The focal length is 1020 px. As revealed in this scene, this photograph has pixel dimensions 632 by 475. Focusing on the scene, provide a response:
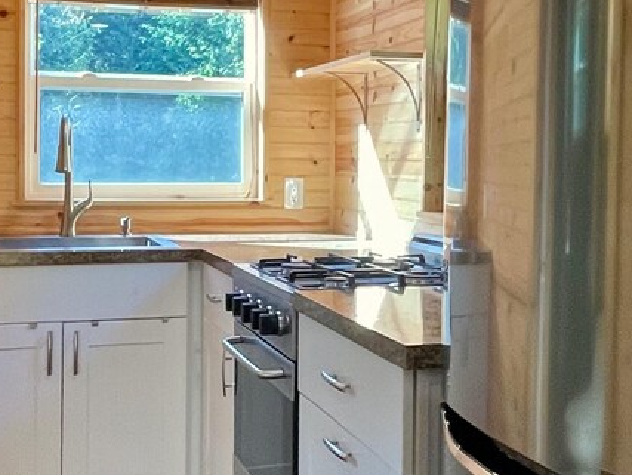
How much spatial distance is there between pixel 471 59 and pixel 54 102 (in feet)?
9.19

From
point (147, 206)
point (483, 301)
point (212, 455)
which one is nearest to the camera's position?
point (483, 301)

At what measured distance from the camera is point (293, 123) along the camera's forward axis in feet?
13.5

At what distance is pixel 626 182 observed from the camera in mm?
1042

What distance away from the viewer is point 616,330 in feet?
3.48

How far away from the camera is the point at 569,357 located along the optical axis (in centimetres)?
114

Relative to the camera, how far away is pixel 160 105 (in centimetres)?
403

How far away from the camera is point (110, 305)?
323cm

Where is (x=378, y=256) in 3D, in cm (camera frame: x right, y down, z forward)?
(18, 6, 297)

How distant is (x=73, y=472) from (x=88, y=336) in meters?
0.43

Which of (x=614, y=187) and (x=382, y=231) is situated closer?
(x=614, y=187)

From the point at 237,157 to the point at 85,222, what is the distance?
0.65 m

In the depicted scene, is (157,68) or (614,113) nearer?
(614,113)

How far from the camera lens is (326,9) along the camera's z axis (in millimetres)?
4111

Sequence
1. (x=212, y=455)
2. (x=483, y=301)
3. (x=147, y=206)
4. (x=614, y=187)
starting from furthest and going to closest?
(x=147, y=206) → (x=212, y=455) → (x=483, y=301) → (x=614, y=187)

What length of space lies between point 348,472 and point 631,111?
3.53 ft

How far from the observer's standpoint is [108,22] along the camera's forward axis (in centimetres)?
395

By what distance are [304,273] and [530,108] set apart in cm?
126

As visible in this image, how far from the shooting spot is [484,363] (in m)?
1.35

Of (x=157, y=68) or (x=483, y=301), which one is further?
(x=157, y=68)

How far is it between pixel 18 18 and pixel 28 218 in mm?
738

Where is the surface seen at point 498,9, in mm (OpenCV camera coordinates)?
(234, -294, 1299)

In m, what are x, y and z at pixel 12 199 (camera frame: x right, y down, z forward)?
(-1.12, -0.14, 3.82)
